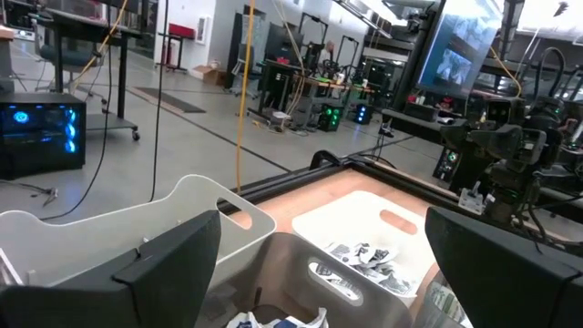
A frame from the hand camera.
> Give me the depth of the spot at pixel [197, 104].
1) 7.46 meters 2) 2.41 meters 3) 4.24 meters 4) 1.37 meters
3)
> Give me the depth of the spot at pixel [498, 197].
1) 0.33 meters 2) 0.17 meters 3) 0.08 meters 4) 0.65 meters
4)
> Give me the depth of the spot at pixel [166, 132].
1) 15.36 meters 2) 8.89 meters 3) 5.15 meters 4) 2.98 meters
4)
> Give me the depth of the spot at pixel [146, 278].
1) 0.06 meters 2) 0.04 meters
1)
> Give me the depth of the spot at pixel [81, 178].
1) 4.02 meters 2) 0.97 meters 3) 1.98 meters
3)
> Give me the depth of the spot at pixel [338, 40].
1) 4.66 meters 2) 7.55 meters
1)
